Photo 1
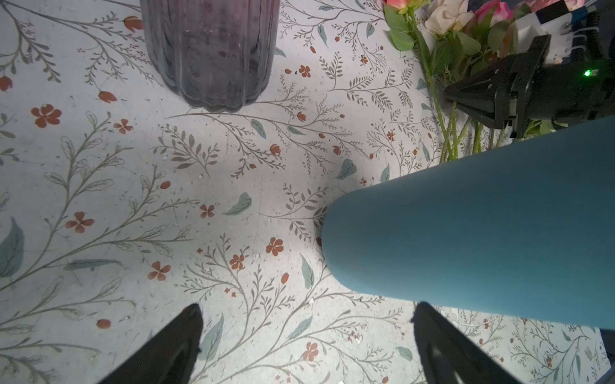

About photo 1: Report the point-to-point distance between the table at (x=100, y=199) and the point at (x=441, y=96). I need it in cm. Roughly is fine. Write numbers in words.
forty-seven centimetres

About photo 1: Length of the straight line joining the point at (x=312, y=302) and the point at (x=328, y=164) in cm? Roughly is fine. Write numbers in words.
fourteen centimetres

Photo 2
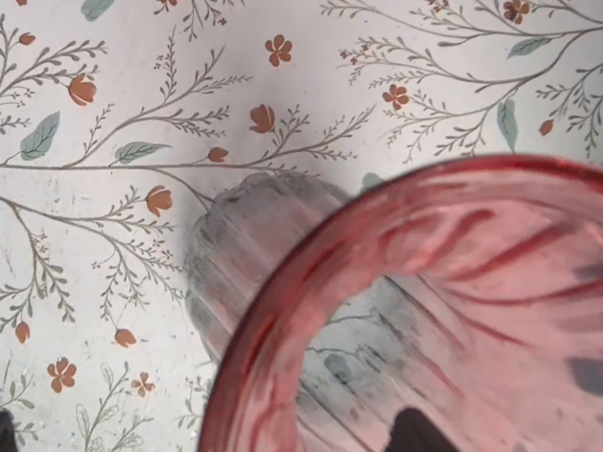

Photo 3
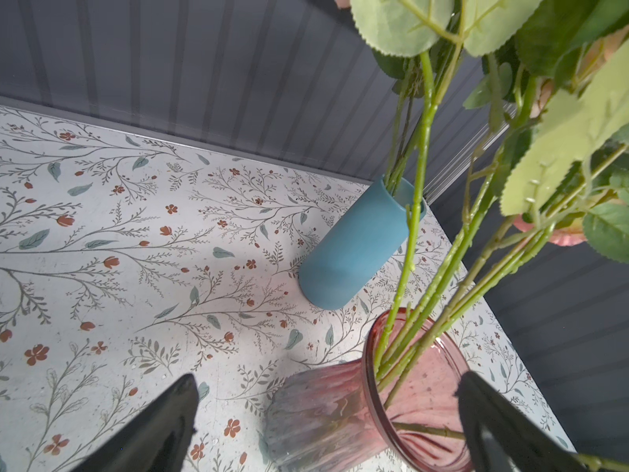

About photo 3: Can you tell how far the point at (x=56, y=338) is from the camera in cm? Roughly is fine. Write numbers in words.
twenty-eight centimetres

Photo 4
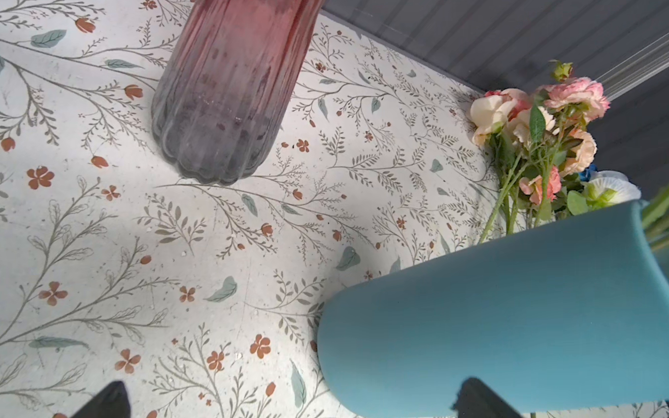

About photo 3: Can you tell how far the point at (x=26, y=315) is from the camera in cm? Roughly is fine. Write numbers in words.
twenty-eight centimetres

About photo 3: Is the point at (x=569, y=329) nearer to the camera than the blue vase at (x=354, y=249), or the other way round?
the blue vase at (x=354, y=249)

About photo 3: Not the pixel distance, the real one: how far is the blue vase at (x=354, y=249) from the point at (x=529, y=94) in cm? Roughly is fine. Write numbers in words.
twenty-three centimetres

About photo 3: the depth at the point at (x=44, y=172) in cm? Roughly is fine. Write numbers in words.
thirty-six centimetres

